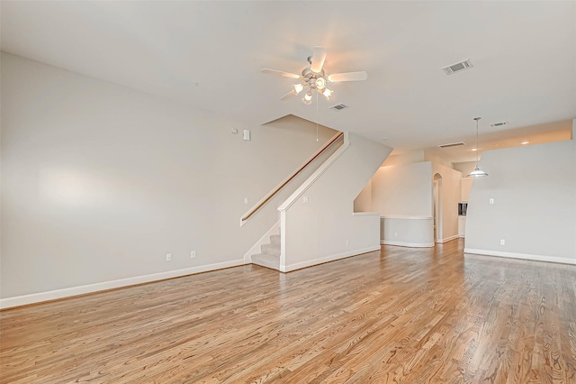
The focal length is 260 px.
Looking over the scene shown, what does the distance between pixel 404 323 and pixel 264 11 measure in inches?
137

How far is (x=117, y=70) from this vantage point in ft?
11.7

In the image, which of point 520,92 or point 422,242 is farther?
point 422,242

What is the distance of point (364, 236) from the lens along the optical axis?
6914mm

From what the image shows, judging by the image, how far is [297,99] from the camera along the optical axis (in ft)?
14.7

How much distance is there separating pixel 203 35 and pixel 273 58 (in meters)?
0.82

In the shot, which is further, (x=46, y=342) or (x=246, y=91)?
(x=246, y=91)

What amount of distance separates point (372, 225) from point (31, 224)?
6883 millimetres

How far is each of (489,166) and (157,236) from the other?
319 inches

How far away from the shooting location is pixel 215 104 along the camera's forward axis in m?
4.68

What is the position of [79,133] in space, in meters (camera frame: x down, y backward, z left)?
(-0.83, -3.67, 2.97)

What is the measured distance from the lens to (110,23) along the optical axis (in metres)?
2.61

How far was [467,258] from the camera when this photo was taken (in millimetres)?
6352

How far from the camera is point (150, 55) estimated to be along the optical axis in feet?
10.4

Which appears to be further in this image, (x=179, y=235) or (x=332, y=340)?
(x=179, y=235)

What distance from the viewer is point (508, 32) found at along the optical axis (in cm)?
264

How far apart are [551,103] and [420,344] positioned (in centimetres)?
501

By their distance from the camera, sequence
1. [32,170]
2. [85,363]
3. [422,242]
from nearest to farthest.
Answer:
[85,363] < [32,170] < [422,242]

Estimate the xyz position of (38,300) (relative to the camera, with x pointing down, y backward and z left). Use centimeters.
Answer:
(141, -334, 324)

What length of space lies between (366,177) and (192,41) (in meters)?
5.38

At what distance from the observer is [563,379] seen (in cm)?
193

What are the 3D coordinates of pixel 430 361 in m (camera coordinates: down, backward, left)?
(1.40, -2.12, -1.17)

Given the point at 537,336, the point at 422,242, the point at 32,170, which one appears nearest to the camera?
the point at 537,336
